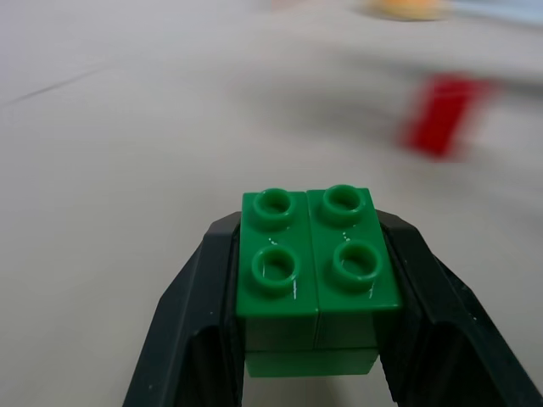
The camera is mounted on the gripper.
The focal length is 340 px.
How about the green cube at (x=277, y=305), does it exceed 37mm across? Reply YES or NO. NO.
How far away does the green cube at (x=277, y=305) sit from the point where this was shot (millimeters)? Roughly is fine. Around 63mm.
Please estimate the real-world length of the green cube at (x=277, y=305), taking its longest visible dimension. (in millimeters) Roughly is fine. Around 36mm.
